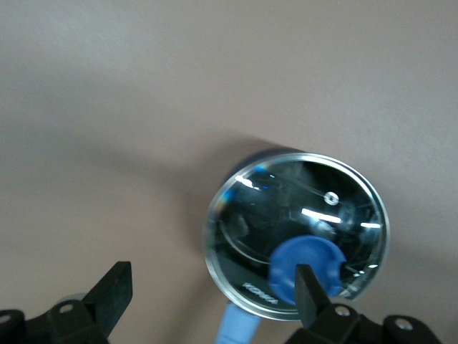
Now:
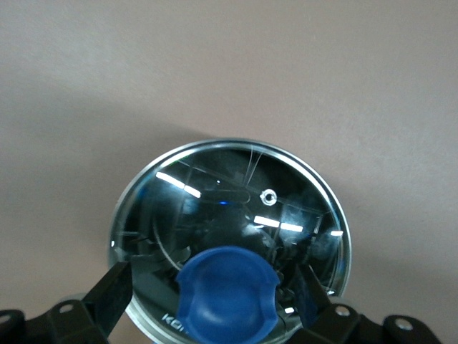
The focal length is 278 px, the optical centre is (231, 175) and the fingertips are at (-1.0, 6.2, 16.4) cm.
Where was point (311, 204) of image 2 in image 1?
[361, 203]
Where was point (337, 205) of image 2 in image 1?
[380, 203]
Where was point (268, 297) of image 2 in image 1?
[333, 271]
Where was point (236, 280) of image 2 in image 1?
[312, 259]
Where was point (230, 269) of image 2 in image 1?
[309, 251]
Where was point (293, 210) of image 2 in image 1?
[348, 208]
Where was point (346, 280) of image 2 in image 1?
[383, 259]
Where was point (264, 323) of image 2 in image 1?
[330, 288]
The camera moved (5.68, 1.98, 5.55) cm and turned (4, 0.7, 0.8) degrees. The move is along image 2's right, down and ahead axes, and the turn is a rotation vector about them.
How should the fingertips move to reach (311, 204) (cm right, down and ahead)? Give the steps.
Same point in image 1: (361, 203)
Lens distortion: small
With the camera's turn undone = (361, 203) rotated by (-4, -0.7, -0.8) degrees = (359, 221)
Shift in x = 359 - 311 = 48 px
Pixels from centre = 359 - 231 = 128 px
Depth = (focal length * move right - pixels from centre * move ahead) / shift = (278 * 5.68 - 128 * 5.55) / 48 = (1579.04 - 710.4) / 48 = 868.64 / 48 = 18.1 cm
Right of the camera = (x - centre x) * depth / focal length = (311 - 231) * 18.1 / 278 = 5.2 cm
Down from the camera = (y - centre y) * depth / focal length = (204 - 175) * 18.1 / 278 = 1.9 cm
From the fingertips = (right, down, depth) - fingertips = (5.2, 1.9, 18.1) - (-1.0, 6.2, 16.4) = (6.2, -4.3, 1.7) cm
Between the fingers? no
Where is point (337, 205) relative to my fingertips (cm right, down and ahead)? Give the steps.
Same point in image 1: (380, 203)
Lens distortion: small
With the camera's turn undone = (380, 203) rotated by (-4, -0.7, -0.8) degrees = (378, 220)
Shift in x = 378 - 337 = 41 px
Pixels from centre = 378 - 231 = 147 px
Depth = (focal length * move right - pixels from centre * move ahead) / shift = (278 * 5.68 - 147 * 5.55) / 41 = (1579.04 - 815.85) / 41 = 763.19 / 41 = 18.6 cm
Right of the camera = (x - centre x) * depth / focal length = (337 - 231) * 18.6 / 278 = 7.1 cm
Down from the camera = (y - centre y) * depth / focal length = (205 - 175) * 18.6 / 278 = 2.0 cm
From the fingertips = (right, down, depth) - fingertips = (7.1, 2.0, 18.6) - (-1.0, 6.2, 16.4) = (8.1, -4.2, 2.2) cm
Between the fingers? no
